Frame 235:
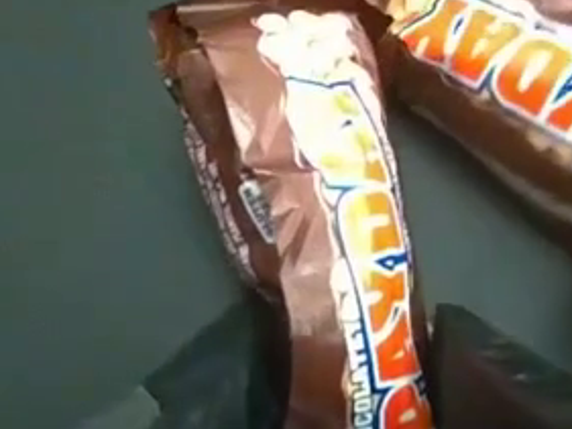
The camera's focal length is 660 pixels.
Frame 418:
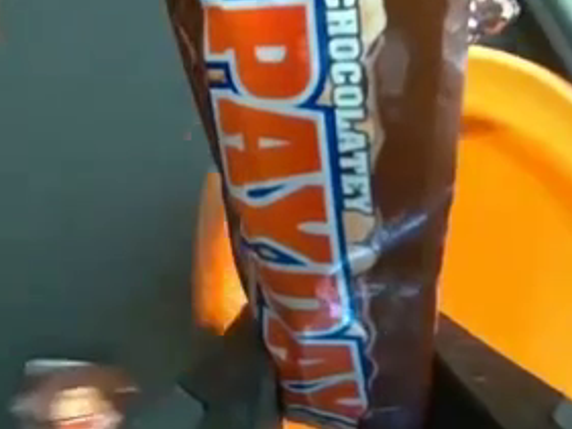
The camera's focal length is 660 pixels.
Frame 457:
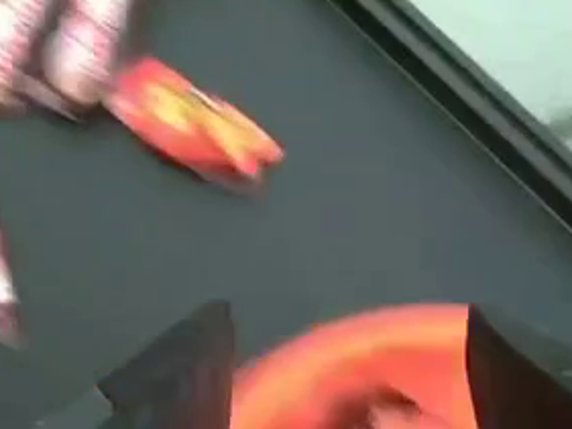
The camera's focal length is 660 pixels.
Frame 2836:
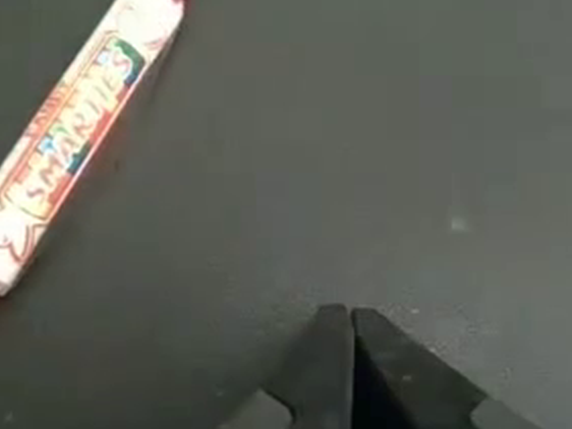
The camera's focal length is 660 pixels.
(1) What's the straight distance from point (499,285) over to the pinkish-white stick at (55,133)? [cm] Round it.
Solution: The direct distance between point (499,285) and the pinkish-white stick at (55,133) works out to 9 cm.
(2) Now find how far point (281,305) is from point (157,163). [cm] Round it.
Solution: Straight-line distance, point (157,163) to point (281,305): 4 cm.
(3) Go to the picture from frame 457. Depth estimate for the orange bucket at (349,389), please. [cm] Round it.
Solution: The range from the camera to the orange bucket at (349,389) is 26 cm.
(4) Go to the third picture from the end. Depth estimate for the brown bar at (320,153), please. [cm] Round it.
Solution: The camera is separated from the brown bar at (320,153) by 6 cm.
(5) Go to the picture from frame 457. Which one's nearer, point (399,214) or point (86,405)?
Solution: Between point (86,405) and point (399,214), the nearer to the camera turns out to be point (86,405).
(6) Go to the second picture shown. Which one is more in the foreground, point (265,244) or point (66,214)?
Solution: Between point (265,244) and point (66,214), the one closer to the camera is point (265,244).
